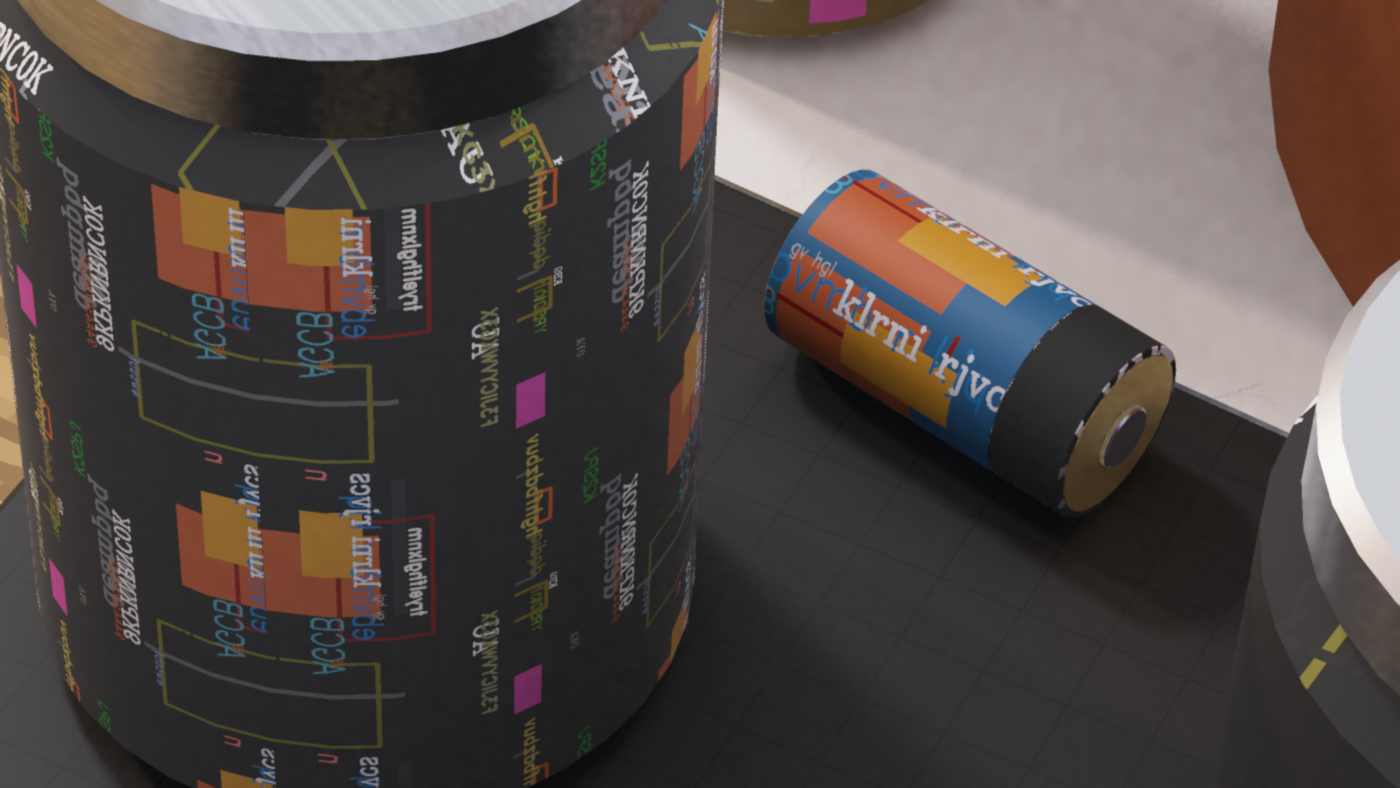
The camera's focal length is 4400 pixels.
Measure the width of the battery from the image.
Answer: about 2.6 cm
Work out how far the battery is from the camera's viewpoint.
Answer: about 57.2 cm
how long is the battery actually, not in the image
Answer: about 5.5 cm
